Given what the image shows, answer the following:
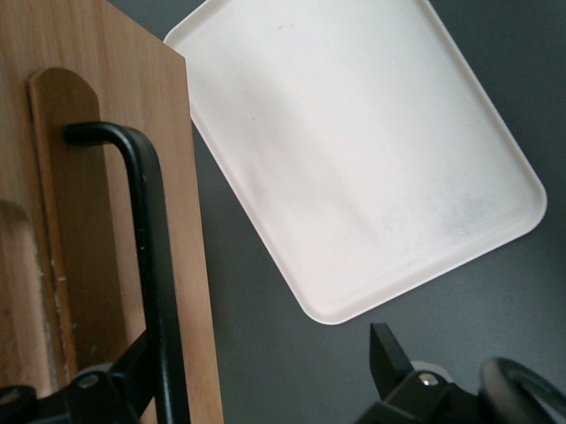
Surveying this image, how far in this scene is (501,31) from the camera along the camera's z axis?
0.319m

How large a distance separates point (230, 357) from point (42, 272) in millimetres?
342

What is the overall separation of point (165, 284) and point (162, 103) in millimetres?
127

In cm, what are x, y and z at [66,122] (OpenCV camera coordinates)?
(-8.8, -3.6, 13.5)

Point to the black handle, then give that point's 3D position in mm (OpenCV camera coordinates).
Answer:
(149, 265), at (-49, 19, 121)

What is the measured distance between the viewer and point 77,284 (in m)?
0.133

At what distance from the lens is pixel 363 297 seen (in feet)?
1.231

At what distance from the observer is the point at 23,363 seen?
118mm

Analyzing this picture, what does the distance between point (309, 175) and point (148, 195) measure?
267 millimetres

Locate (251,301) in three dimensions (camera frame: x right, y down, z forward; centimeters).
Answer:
(-4.3, 10.8, 41.0)

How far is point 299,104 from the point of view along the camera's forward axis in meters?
0.371

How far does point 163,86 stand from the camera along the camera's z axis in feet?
0.688

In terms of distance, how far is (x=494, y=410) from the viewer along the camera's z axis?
8.4 cm

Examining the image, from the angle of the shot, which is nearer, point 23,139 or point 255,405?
point 23,139

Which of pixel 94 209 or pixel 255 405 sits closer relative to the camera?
pixel 94 209

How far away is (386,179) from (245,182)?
156 mm

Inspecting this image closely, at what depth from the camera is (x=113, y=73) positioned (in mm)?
168

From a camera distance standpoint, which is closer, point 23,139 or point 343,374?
point 23,139
